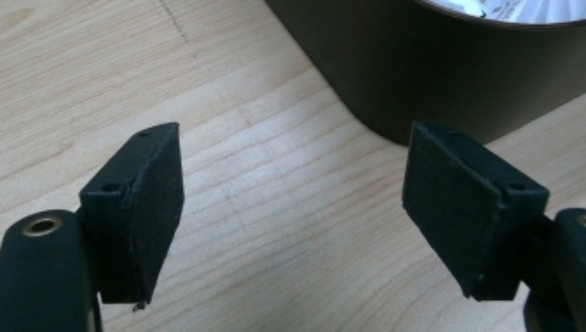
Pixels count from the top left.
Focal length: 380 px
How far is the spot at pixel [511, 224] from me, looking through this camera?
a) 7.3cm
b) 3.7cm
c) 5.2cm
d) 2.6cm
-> a
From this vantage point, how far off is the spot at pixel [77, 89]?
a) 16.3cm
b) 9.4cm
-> a
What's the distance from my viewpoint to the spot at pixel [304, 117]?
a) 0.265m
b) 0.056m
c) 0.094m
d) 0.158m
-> d
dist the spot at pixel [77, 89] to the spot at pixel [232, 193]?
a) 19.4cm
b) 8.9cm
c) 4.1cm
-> b
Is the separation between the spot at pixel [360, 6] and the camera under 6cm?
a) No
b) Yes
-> a
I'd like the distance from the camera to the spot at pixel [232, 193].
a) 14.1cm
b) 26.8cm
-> a
